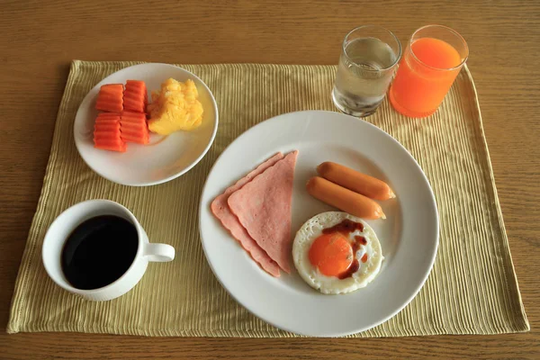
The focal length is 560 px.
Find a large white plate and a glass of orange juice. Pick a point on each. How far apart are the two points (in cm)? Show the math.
Large white plate: pixel (392, 231), depth ≈ 54.9 cm
Glass of orange juice: pixel (427, 70), depth ≈ 57.6 cm
Gap across the image ≈ 16.9 cm
Depth gap = 57.6 - 54.9 = 2.7 cm
Total distance = √(gap across the image² + depth gap²) = √(16.9² + 2.7²) = 17.1 cm
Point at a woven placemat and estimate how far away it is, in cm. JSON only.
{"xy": [173, 220], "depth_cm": 56.6}
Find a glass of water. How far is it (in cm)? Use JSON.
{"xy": [365, 69], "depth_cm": 56.6}
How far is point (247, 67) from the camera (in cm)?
65.4
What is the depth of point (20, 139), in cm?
60.9
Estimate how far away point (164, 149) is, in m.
0.585
